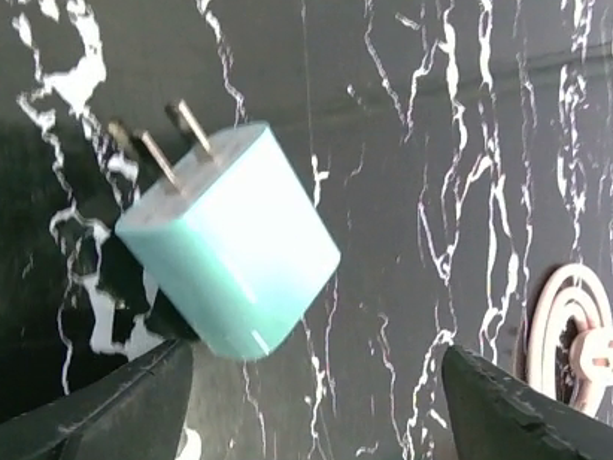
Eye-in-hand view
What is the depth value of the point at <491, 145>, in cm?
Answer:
I'd estimate 28.6 cm.
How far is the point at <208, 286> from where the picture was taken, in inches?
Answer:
5.1 in.
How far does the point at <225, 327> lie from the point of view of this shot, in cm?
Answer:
It's about 13.7 cm away.
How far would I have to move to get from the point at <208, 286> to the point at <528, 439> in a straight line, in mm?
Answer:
It comes to 74 mm.
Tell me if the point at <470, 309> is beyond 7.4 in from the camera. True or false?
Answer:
true
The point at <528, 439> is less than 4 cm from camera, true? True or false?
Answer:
false
